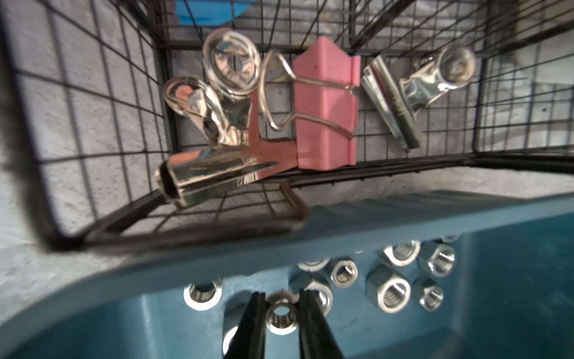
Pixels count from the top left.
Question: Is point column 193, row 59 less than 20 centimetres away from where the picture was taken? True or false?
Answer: True.

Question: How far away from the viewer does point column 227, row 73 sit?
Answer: 7.6 centimetres.

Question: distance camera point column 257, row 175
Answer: 8.5 centimetres.

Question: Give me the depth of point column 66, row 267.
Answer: 9.8 centimetres.

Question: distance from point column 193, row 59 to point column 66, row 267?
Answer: 11.2 centimetres.

